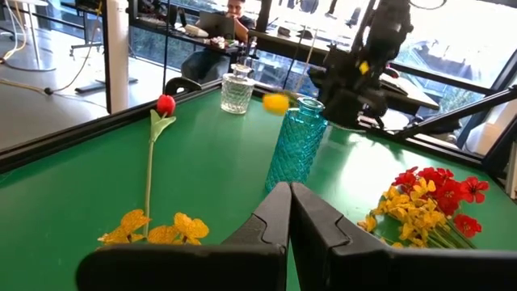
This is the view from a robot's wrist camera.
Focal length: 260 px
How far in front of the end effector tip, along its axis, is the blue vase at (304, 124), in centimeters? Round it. approx. 22 centimeters
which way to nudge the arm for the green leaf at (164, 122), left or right left
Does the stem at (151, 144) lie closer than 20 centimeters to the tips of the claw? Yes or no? no
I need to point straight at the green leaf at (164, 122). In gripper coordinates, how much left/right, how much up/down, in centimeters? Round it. left 19 centimeters, down 6 centimeters
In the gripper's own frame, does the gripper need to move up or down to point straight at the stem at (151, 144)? down
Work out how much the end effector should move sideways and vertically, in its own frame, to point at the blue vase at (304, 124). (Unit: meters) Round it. right 0.04 meters, down 0.03 meters
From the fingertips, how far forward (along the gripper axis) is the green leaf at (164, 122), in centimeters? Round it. approx. 36 centimeters
